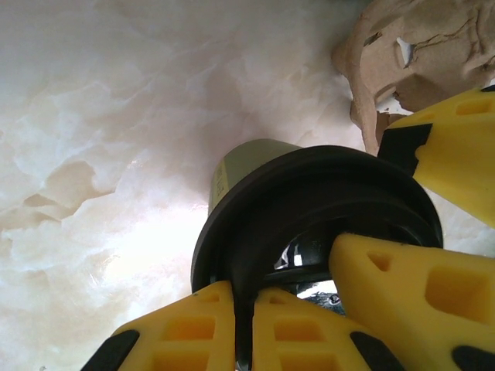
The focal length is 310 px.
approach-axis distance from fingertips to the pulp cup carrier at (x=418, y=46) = 16.1 cm
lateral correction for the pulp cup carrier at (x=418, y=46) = right
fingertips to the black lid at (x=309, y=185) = 4.0 cm
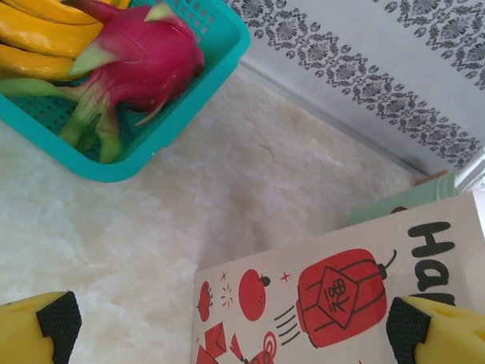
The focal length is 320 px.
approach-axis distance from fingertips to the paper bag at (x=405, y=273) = 4.2 cm
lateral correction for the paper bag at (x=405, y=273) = right
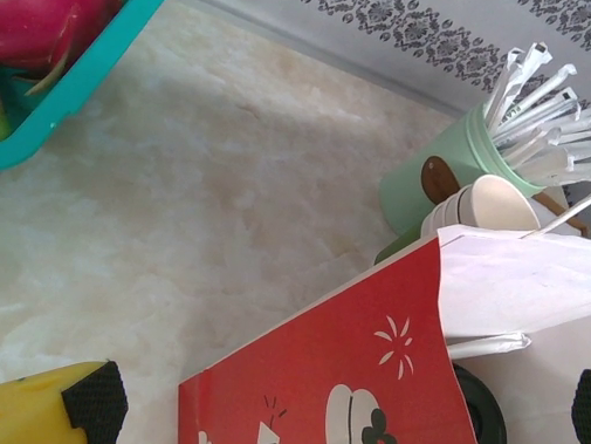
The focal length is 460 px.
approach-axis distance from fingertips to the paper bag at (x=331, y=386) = 6.6 cm
